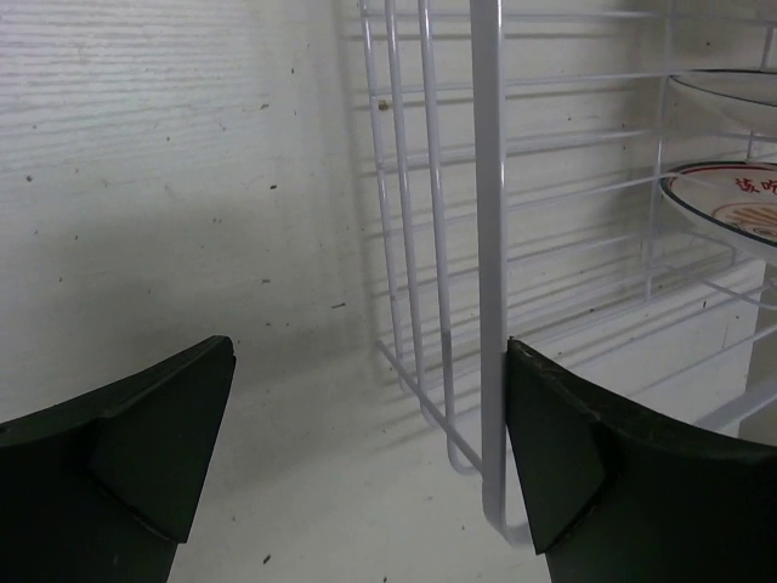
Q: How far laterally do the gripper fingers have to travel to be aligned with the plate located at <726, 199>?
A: 0.207 metres right
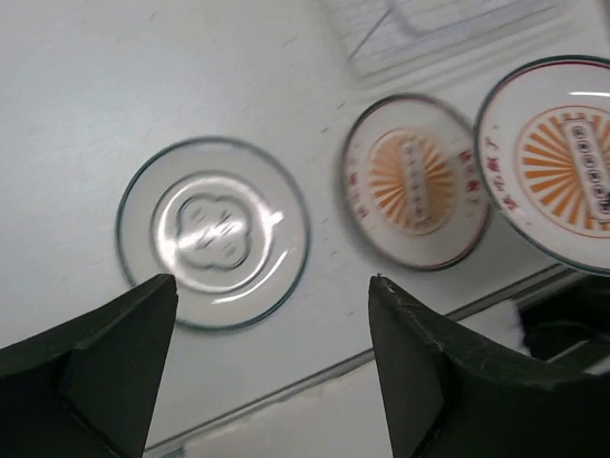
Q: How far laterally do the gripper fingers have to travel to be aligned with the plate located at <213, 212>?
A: 0.066 metres left
